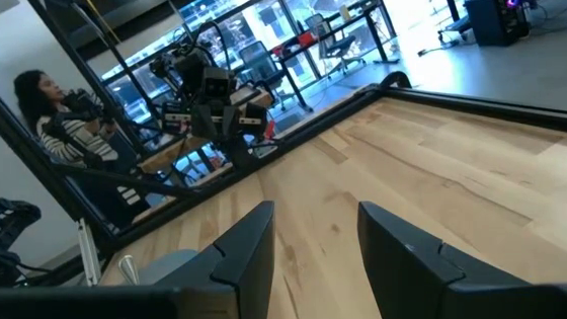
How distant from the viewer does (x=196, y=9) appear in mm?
4121

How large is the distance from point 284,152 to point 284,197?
221 millimetres

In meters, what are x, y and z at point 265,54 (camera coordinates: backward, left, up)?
(-4.380, 0.230, 1.393)

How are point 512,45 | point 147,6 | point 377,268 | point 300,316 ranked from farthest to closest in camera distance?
point 147,6 → point 512,45 → point 300,316 → point 377,268

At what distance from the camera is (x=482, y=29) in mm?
3277

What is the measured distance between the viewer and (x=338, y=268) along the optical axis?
14.54 inches

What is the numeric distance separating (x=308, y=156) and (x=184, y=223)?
30.6 cm

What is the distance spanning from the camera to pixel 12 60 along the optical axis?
316.8cm

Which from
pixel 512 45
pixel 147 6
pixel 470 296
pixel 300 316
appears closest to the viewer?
pixel 470 296

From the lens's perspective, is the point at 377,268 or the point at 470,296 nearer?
the point at 470,296

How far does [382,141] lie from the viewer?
0.591 meters

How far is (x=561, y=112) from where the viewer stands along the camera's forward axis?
0.384 m

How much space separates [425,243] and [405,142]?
0.504 metres

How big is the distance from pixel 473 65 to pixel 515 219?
337.4cm

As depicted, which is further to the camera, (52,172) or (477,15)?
(477,15)

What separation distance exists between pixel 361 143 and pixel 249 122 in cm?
22.0

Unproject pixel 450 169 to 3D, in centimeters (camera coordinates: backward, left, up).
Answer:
(-42.1, -21.7, -1.3)

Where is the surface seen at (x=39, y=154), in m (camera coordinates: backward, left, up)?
(-0.707, 0.514, 0.011)

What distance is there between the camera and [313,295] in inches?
13.91

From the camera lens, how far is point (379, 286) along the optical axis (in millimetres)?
88

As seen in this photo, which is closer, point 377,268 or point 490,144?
point 377,268

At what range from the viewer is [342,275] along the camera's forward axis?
0.358 metres

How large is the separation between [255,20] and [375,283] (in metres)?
4.540
